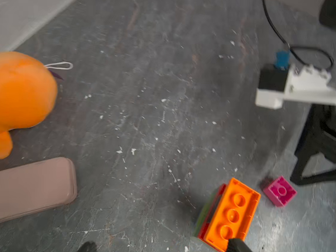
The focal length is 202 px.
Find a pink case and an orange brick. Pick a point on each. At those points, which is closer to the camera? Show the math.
Pink case: at (15, 192), depth: about 29.5 cm
Orange brick: at (231, 213), depth: about 19.7 cm
Depths: 19.7 < 29.5
Closer: orange brick
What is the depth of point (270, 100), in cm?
24.4
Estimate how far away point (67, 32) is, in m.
0.454
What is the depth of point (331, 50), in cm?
44.0
